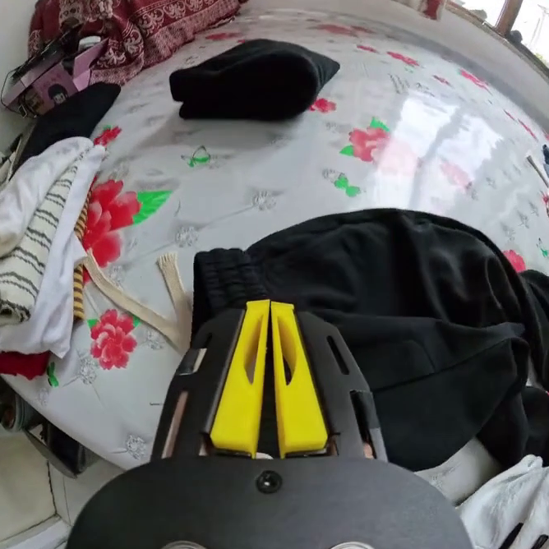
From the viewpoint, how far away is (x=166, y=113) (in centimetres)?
40.7

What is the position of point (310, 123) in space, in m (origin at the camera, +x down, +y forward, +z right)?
(-0.281, 0.380, 0.065)

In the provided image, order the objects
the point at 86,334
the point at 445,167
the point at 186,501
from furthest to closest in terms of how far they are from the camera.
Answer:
the point at 445,167 > the point at 86,334 > the point at 186,501

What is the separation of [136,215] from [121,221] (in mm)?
27

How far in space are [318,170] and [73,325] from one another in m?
0.424

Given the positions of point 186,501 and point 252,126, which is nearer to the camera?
point 186,501

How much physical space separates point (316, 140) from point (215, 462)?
1.414 ft

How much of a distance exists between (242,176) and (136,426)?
1.181 ft

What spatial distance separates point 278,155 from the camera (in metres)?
0.345

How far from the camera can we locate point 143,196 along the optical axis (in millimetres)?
319

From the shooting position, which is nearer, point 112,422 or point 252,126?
point 112,422

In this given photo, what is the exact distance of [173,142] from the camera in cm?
36.4

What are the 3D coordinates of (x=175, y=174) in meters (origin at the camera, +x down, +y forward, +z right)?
(-0.161, 0.333, -0.155)

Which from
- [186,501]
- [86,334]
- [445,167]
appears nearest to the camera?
[186,501]

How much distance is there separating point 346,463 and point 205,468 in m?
0.036

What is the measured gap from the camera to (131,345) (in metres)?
0.239

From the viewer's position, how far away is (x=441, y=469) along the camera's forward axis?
0.565 ft

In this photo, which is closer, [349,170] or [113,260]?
[113,260]

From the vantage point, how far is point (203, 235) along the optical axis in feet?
0.957

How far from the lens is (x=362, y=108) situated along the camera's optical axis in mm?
411

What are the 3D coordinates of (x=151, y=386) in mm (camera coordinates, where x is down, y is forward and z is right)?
(124, 220, -141)

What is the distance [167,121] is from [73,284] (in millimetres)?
365

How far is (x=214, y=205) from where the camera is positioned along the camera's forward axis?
0.308 m
